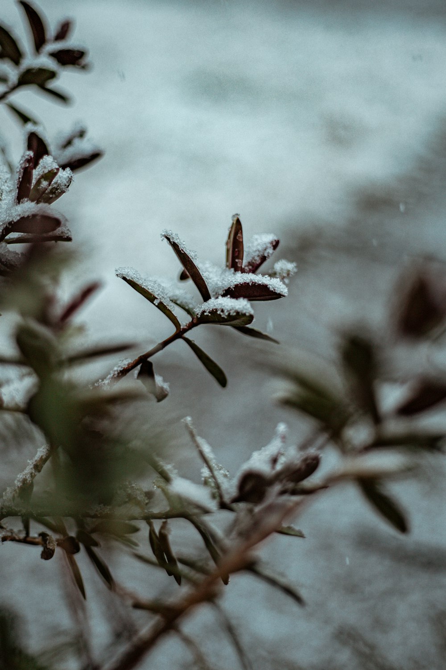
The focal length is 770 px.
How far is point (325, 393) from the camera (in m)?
0.196
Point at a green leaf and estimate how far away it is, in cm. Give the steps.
Pixel: (361, 372)
Edges: (353, 334), (375, 423)
Size in the image = sqrt((375 - 353)^2 + (423 - 334)^2) = 92 px
Physical size: about 2.2 cm
Distance from the camera = focal length * physical size / size in the image = 770 * 2.2 / 92 = 18.4 cm
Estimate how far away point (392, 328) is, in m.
0.189
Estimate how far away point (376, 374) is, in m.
0.184
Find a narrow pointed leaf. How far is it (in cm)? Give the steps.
Pixel: (190, 269)
Edges: (167, 234), (210, 299)
Size in the image = sqrt((210 - 167)^2 + (299 - 234)^2) = 78 px
Physical size: about 2.3 cm
Distance from the camera = focal length * physical size / size in the image = 770 * 2.3 / 78 = 22.7 cm
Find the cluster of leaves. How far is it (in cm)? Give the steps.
Pixel: (214, 296)
Edges: (111, 376), (278, 244)
Size in the image = sqrt((278 - 111)^2 + (376 - 244)^2) = 213 px
Physical size: about 6.5 cm
Distance from the camera = focal length * physical size / size in the image = 770 * 6.5 / 213 = 23.5 cm
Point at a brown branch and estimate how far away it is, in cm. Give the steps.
Pixel: (154, 350)
Edges: (112, 378), (196, 321)
Size in the image = sqrt((196 - 112)^2 + (378 - 321)^2) = 102 px
Physical size: about 3.1 cm
Distance from the camera = focal length * physical size / size in the image = 770 * 3.1 / 102 = 23.4 cm
